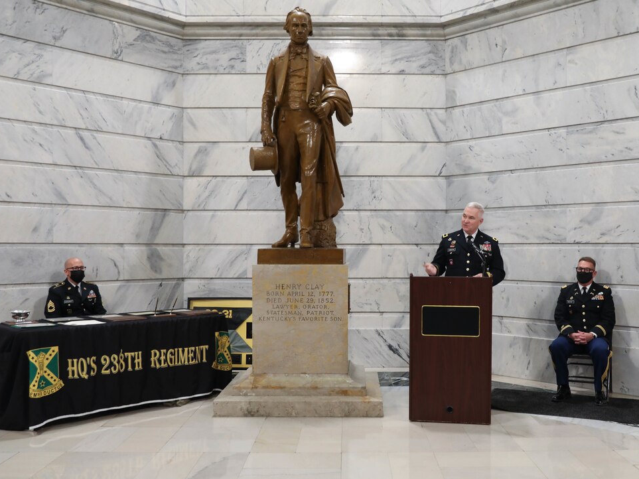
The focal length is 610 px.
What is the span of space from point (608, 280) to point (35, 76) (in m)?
7.11

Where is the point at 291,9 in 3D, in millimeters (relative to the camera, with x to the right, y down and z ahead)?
(-392, -3242, 8637)

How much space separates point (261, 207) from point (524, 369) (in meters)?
4.08

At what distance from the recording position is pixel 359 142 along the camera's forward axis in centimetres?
860

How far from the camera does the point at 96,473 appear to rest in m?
4.14

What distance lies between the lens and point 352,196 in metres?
8.58

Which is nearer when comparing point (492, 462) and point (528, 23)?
point (492, 462)

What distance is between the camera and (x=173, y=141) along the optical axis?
861cm

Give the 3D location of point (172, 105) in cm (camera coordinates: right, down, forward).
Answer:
(-205, -188, 859)

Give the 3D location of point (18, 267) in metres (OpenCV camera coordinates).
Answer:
(-3.47, 0.33, 7.10)

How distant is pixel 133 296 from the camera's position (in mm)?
8164

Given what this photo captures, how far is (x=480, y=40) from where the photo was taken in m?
8.21

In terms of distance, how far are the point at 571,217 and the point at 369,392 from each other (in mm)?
3465

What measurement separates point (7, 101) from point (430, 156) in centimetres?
537

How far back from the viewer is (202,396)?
20.5 ft

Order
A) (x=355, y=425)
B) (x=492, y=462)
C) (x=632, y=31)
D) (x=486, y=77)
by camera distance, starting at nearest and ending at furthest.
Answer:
1. (x=492, y=462)
2. (x=355, y=425)
3. (x=632, y=31)
4. (x=486, y=77)

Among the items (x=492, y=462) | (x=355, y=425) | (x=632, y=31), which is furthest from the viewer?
(x=632, y=31)

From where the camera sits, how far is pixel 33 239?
725cm

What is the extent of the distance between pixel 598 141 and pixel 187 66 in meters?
5.51

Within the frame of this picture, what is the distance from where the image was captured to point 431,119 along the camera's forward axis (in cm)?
858

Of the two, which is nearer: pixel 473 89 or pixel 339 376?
pixel 339 376

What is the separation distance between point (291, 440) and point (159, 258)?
4.33 meters

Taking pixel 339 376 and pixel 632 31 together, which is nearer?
pixel 339 376
